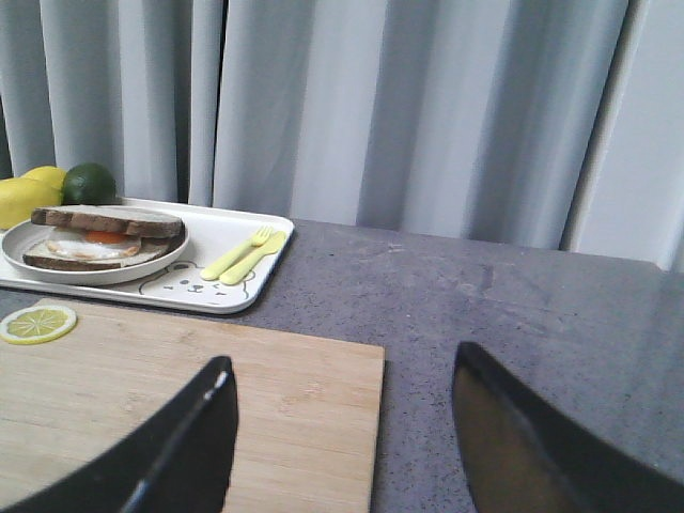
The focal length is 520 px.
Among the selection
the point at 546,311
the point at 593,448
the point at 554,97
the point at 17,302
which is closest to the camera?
the point at 593,448

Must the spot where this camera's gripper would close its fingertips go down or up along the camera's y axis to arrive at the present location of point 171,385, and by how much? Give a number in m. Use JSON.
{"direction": "down", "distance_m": 0.076}

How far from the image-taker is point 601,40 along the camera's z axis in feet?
2.20

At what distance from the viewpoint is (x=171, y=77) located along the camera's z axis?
765mm

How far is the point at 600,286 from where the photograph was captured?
0.67 m

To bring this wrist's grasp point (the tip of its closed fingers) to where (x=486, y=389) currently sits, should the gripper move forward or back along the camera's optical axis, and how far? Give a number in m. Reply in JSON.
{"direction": "back", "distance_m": 0.025}

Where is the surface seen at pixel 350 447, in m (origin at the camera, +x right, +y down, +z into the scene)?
(0.008, 0.139, 0.362)

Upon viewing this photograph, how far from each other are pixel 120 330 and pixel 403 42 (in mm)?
511

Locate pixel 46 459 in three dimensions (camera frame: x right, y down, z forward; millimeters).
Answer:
(-183, 134, 332)

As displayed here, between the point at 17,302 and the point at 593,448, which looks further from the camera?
the point at 17,302

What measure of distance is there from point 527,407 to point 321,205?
2.456ft

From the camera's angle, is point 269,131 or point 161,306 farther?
point 269,131

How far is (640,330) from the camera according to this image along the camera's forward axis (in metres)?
0.57

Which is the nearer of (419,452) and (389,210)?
(419,452)

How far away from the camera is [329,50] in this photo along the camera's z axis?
74.1 cm

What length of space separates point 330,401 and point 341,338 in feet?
0.37

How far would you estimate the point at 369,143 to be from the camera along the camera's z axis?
29.95 inches

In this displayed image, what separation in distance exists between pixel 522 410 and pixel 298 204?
0.77 meters

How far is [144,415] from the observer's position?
0.37 m

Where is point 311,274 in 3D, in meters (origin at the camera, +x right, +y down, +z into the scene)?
(-0.033, 0.036, 0.636)

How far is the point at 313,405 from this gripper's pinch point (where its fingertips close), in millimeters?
295

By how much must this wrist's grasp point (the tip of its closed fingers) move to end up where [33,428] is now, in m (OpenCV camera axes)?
(-0.206, 0.091, 0.238)

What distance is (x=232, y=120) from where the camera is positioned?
75.9 cm

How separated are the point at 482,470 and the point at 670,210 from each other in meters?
0.76

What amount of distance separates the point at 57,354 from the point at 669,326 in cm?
61.6

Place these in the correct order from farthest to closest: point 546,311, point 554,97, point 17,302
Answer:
point 554,97 → point 546,311 → point 17,302

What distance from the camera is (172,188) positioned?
2.713 ft
